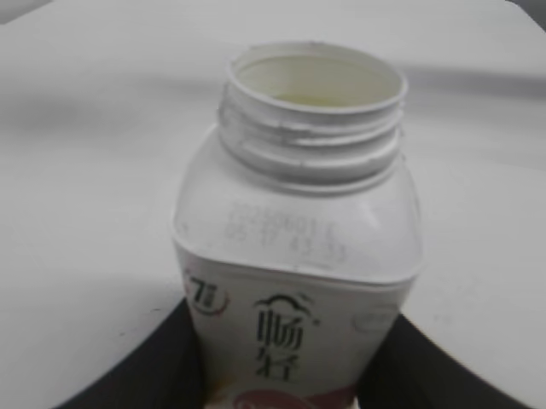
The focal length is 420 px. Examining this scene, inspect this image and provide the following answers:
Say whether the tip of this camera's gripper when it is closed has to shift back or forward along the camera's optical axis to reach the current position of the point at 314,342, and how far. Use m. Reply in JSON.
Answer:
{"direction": "back", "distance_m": 0.035}

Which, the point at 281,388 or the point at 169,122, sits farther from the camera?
the point at 169,122

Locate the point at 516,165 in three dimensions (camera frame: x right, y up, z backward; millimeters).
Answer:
(152, 15, -264)

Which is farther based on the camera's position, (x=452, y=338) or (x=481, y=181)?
(x=481, y=181)

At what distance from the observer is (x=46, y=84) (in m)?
0.332

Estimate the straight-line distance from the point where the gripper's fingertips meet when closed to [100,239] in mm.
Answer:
123

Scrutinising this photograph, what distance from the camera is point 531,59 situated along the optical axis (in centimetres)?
38.3

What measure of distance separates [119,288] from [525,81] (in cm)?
34.8

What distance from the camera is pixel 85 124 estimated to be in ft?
0.949

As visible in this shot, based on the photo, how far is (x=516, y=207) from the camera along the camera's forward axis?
234 millimetres

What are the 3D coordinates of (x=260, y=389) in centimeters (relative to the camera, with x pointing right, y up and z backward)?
(-0.3, -4.4, -9.4)

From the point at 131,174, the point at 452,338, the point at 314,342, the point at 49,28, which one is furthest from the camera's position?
the point at 49,28

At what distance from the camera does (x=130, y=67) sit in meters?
0.354

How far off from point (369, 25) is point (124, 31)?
24.9cm

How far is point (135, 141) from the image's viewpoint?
27.5 centimetres

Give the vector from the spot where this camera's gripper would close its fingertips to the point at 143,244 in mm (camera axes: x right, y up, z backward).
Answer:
(-65, 9, -84)

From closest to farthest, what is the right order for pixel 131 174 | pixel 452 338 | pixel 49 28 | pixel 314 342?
1. pixel 314 342
2. pixel 452 338
3. pixel 131 174
4. pixel 49 28

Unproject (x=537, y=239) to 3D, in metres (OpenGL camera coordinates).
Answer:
(0.134, -0.025, -0.215)

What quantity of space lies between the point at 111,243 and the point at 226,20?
1.018 feet

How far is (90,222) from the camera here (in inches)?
8.49

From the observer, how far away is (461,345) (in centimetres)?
17.0

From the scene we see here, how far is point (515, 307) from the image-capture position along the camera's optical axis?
18.5 cm

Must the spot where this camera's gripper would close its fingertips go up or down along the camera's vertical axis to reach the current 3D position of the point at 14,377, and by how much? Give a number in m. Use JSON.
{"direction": "down", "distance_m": 0.034}

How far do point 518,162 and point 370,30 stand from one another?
0.748ft

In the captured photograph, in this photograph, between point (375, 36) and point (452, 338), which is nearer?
point (452, 338)

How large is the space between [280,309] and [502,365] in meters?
0.128

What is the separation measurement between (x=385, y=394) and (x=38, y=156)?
0.251m
